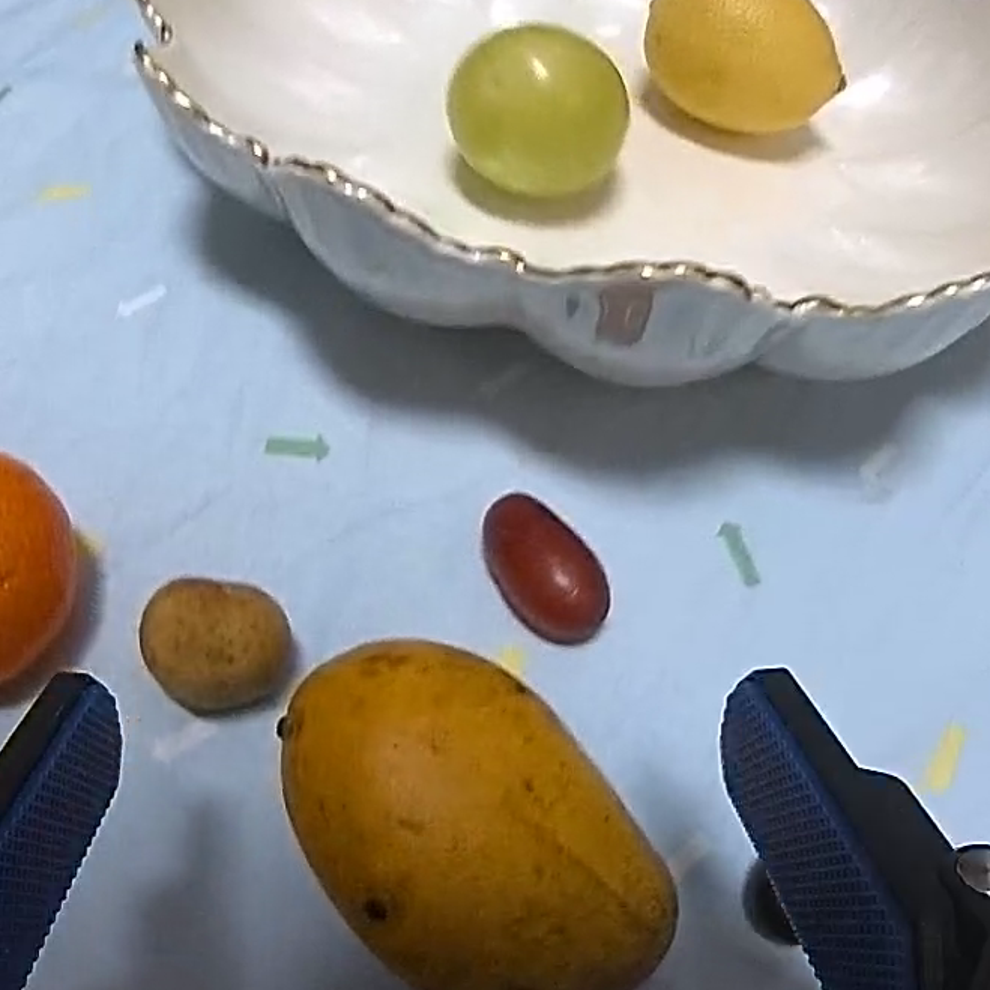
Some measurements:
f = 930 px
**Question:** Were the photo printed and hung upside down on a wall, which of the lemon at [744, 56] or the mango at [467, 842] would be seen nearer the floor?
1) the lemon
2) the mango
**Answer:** 1

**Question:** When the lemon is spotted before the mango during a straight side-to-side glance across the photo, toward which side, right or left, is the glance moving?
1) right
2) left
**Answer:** 2

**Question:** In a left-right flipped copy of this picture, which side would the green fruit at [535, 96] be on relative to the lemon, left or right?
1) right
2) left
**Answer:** 1

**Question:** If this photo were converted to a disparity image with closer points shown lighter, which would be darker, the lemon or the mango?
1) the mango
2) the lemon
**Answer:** 2

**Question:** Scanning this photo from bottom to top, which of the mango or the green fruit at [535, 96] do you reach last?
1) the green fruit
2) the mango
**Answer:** 1

